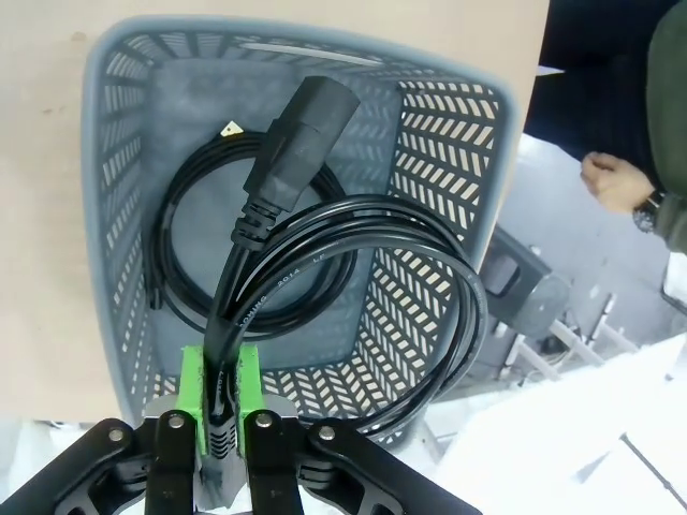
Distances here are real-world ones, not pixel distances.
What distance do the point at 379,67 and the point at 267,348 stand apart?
0.272 meters

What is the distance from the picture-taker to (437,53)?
28.4 cm

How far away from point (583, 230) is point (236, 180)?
195.2 centimetres

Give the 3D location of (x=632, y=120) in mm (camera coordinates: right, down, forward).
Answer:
(433, -217, 438)

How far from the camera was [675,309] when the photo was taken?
2.696 m

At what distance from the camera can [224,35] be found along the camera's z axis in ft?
0.496

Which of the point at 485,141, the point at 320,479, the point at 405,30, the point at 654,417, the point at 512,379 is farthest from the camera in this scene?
the point at 512,379

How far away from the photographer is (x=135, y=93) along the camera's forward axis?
0.666 feet

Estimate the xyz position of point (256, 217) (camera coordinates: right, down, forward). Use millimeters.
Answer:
(-26, -14, 113)

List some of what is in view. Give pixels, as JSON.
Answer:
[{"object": "coiled cable", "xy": [337, 287]}]

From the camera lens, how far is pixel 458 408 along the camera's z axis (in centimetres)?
185.7

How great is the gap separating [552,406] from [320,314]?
0.575 metres

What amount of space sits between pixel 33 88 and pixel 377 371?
381mm

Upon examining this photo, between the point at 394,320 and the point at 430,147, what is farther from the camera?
the point at 394,320

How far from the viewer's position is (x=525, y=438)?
2.262 feet

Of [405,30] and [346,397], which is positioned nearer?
[405,30]

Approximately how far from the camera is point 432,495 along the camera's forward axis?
76mm

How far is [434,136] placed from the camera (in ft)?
0.893
